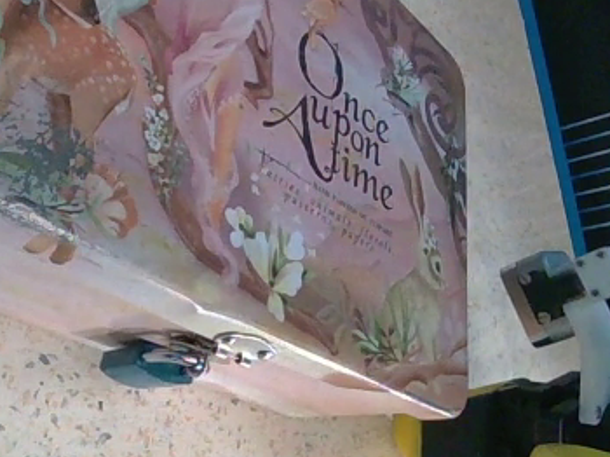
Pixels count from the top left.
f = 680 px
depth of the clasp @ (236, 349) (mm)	207
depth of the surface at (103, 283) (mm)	173
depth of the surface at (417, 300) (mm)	272
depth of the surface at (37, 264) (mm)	167
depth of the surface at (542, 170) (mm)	678
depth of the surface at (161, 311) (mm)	186
